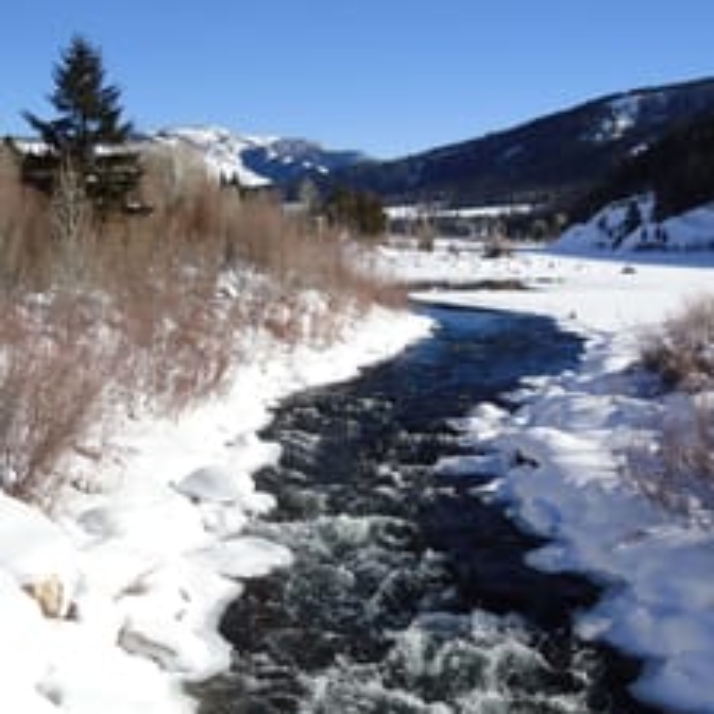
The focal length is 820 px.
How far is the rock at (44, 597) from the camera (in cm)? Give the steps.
Endpoints: (21, 590), (68, 590)
Real size ≈ 32.5 cm
Apparent size = 68 - 21 = 47 px
Distance = focal length * real size / apparent size = 820 * 32.5 / 47 = 567.0 cm
